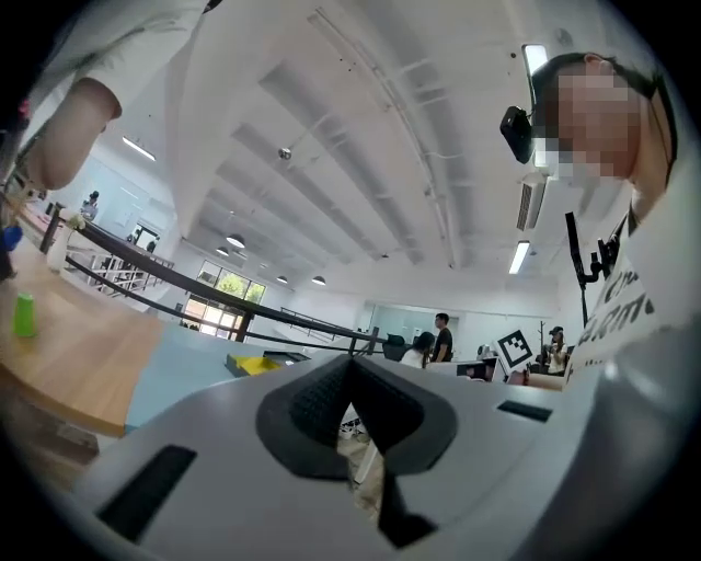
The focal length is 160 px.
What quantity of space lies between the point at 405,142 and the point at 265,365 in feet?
9.21

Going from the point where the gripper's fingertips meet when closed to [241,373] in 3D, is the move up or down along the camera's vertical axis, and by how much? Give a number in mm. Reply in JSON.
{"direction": "down", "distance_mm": 294}

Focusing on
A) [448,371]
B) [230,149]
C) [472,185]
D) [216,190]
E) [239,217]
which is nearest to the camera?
[448,371]

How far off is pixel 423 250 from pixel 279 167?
14.005 ft

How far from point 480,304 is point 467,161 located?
353.9cm

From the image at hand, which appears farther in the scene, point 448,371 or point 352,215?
point 352,215

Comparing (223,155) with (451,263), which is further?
(451,263)

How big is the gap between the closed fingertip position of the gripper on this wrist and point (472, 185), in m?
3.23

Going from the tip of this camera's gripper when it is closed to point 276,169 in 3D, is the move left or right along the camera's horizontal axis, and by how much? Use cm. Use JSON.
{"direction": "left", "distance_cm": 156.7}

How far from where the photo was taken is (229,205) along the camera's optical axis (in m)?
4.32

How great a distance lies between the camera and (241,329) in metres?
1.06

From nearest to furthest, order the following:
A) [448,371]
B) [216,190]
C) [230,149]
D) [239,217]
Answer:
[448,371], [230,149], [216,190], [239,217]

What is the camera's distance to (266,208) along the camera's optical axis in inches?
165.96

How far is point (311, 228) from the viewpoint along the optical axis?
521.5cm

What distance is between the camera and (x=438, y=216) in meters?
2.83

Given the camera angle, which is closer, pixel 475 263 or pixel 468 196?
pixel 468 196

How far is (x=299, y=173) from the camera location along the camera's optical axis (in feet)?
10.56

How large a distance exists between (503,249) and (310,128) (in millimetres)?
4702

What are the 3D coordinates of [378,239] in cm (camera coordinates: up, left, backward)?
(116.5, -84.8, -488.1)

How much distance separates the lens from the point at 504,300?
338.8 centimetres

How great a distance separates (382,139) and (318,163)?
139.7cm

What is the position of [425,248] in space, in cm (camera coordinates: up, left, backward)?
(84.9, -214.5, -444.4)

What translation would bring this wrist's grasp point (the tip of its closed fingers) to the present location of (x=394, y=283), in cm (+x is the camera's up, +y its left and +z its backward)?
(-12.7, -147.8, -529.8)

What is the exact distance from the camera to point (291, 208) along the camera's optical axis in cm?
445.5

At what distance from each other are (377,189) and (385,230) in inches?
56.62

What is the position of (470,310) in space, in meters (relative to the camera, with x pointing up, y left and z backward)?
(-0.880, -3.210, -3.816)

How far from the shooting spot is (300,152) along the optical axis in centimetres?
266.8
